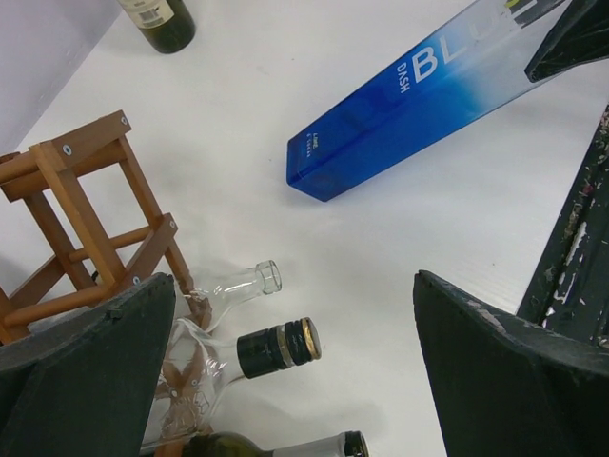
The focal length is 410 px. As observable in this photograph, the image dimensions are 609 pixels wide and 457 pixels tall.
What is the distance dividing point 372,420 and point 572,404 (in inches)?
13.77

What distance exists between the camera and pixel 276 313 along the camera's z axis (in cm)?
43.4

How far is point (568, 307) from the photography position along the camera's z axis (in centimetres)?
37.3

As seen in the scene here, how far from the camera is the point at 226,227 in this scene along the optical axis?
1.588 ft

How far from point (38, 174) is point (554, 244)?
19.26 inches

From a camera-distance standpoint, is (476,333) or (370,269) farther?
(370,269)

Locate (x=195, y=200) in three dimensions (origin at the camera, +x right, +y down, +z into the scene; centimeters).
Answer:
(-13.5, -3.5, 50.7)

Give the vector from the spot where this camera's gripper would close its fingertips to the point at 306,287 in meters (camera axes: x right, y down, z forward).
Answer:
(0.007, 0.043, 0.287)

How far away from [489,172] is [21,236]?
1.965 feet

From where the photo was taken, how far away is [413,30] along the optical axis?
522mm

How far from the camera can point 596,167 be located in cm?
41.3

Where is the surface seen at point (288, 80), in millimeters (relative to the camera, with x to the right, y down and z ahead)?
(-21, -195, 540)

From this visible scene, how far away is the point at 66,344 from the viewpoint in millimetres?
83

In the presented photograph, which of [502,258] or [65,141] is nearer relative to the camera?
[65,141]

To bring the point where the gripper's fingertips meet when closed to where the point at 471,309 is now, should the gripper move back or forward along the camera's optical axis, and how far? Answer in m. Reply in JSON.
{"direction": "back", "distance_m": 0.046}

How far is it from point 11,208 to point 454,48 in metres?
0.602

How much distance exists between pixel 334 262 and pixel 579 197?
0.252 m

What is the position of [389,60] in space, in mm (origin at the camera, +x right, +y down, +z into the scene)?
(106, -210, 515)

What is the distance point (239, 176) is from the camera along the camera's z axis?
1.655 feet

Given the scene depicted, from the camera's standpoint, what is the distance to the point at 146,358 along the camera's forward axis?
119mm

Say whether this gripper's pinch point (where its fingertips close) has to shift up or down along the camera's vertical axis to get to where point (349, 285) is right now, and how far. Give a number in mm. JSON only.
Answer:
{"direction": "down", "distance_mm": 40}

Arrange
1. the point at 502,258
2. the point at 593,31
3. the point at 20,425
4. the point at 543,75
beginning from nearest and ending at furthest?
the point at 20,425
the point at 593,31
the point at 543,75
the point at 502,258

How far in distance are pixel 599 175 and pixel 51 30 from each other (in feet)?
2.449

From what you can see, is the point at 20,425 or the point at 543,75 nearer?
the point at 20,425

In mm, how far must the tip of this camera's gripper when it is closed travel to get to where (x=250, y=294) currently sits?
234

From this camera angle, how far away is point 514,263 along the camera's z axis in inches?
15.71

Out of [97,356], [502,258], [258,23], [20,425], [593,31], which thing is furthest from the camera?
[258,23]
